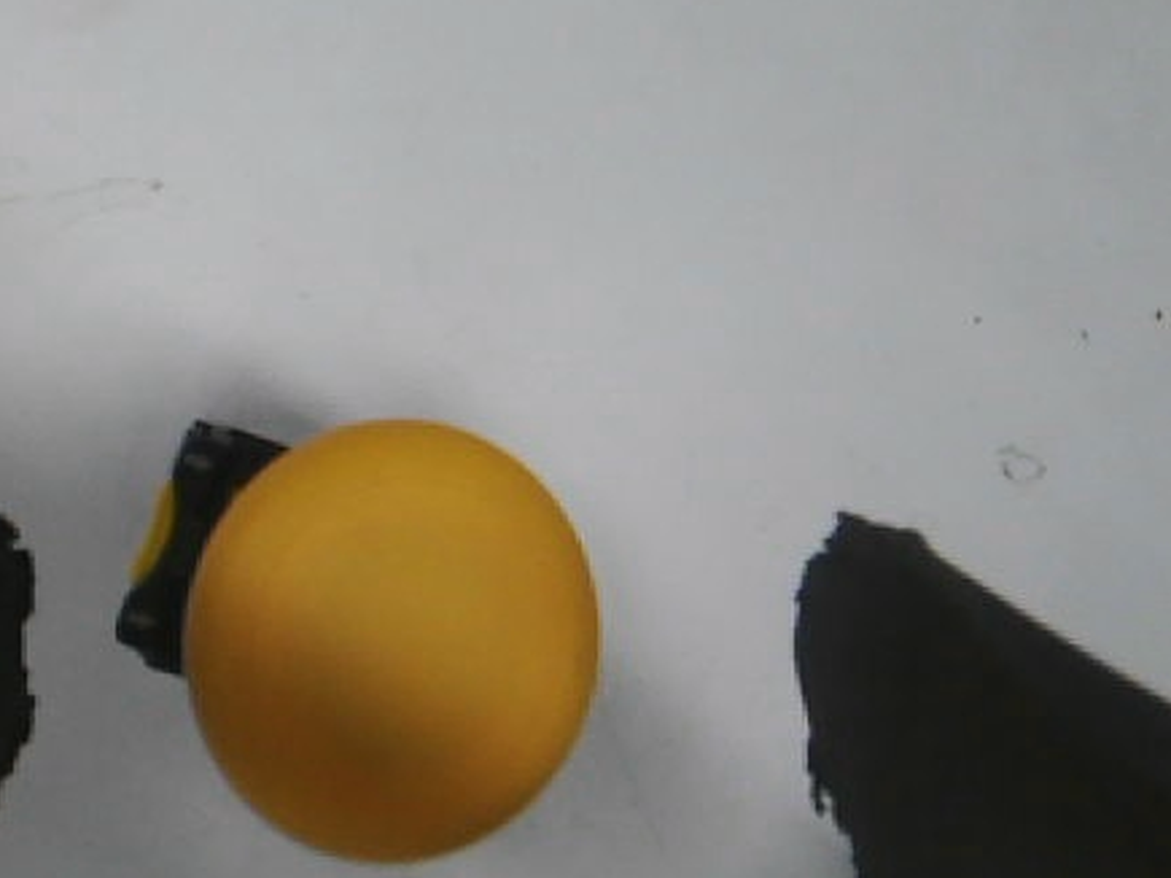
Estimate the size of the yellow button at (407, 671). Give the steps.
Actual size ≈ 3.8 cm
Edges: (296, 448), (487, 831)
Size in pixels = √((487 − 296)² + (831 − 448)²) = 428 px
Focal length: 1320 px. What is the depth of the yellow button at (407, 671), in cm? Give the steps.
Distance = focal length × actual size ÷ size in pixels = 1320 × 3.8 ÷ 428 = 11.7 cm
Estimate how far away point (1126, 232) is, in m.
0.238
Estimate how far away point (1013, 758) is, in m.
0.084
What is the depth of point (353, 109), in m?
0.200
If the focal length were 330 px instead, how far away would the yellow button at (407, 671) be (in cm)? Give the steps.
Distance = focal length × actual size ÷ size in pixels = 330 × 3.8 ÷ 428 = 2.9 cm
